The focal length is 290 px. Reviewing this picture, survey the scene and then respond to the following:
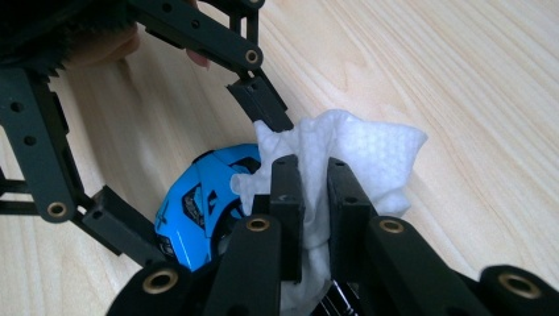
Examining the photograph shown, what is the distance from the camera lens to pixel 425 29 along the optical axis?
19.2 cm

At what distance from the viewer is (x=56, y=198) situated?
0.299 ft

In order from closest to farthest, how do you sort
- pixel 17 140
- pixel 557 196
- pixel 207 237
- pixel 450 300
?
pixel 450 300 → pixel 17 140 → pixel 207 237 → pixel 557 196

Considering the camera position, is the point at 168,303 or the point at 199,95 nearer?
the point at 168,303

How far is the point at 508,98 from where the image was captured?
171 mm

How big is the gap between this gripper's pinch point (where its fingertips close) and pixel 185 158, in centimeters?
7.1

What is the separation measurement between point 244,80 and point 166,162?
6.4 centimetres

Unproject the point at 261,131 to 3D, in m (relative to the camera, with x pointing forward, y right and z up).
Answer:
(0.126, -0.008, 0.012)

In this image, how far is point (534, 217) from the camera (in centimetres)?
14.2

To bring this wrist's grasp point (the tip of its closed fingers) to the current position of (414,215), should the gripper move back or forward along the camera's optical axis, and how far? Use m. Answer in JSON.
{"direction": "forward", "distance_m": 0.029}

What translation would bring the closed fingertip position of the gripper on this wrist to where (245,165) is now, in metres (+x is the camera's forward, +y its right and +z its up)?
(0.019, -0.024, 0.003)

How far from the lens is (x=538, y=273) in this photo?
0.131 meters

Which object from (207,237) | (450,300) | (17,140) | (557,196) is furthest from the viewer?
(557,196)

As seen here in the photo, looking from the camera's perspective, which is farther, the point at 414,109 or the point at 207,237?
the point at 414,109

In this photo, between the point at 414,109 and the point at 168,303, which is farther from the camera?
the point at 414,109

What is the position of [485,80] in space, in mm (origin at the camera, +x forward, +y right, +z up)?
(176, 128, 48)

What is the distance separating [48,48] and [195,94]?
0.275 feet

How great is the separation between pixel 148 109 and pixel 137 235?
84 millimetres

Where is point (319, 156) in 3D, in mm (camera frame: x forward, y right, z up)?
(84, 12, 1)

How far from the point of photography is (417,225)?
13.9 centimetres

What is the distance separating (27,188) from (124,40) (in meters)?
0.077

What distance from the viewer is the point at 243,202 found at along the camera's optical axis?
10.2cm

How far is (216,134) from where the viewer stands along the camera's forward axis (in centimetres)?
15.7

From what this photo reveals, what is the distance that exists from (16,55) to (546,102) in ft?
0.826

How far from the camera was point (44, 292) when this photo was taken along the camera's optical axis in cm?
12.5

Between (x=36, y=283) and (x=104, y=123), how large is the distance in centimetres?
8.3

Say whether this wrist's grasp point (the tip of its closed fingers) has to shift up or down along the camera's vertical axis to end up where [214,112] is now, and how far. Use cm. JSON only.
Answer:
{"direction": "up", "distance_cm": 3.2}
